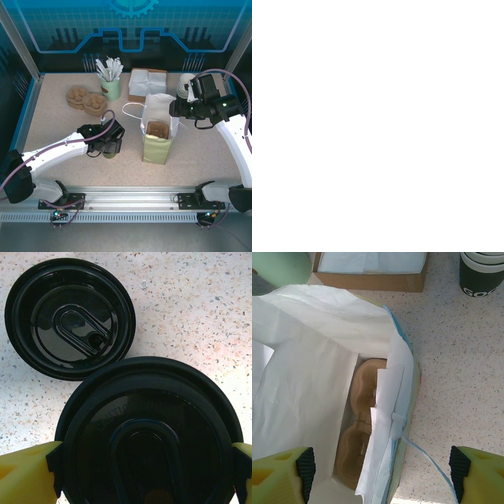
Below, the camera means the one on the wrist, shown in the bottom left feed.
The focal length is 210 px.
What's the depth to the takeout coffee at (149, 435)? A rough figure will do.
Approximately 0.08 m
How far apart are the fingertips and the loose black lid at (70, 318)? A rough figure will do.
Approximately 0.12 m
